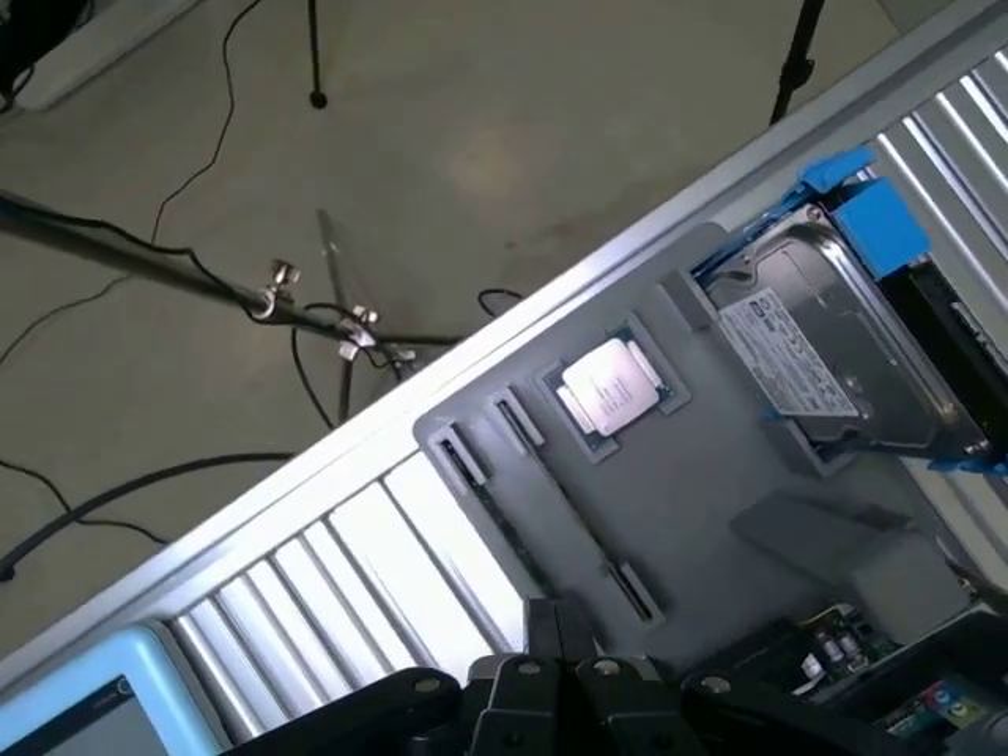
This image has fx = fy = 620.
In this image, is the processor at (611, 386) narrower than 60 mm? Yep.
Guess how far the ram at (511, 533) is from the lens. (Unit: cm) Around 33.2 cm.
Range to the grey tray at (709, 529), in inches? Around 13.3 in.
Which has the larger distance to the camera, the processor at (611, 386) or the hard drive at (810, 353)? The processor.
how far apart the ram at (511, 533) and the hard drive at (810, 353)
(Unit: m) Around 0.173 m.
